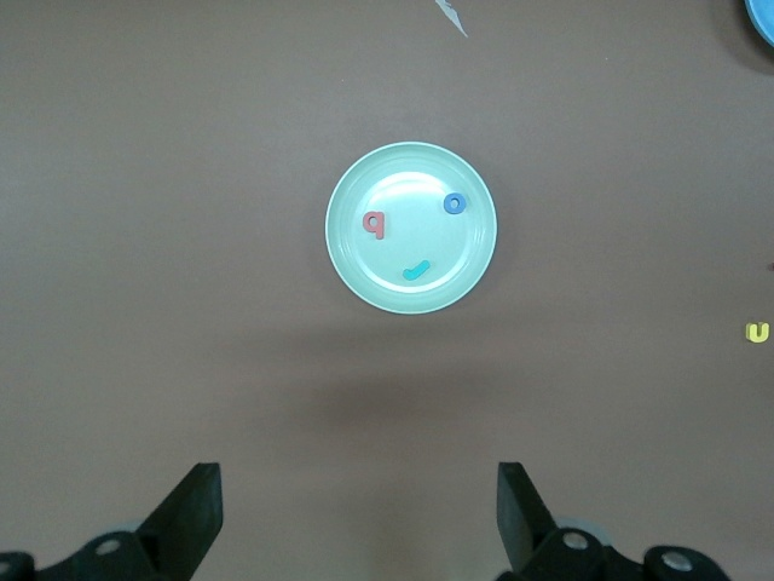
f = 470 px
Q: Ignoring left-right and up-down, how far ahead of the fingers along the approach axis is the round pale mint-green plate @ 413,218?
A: 40.8 cm
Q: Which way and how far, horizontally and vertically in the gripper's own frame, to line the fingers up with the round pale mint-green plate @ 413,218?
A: Right 3.6 cm; up 11.9 cm
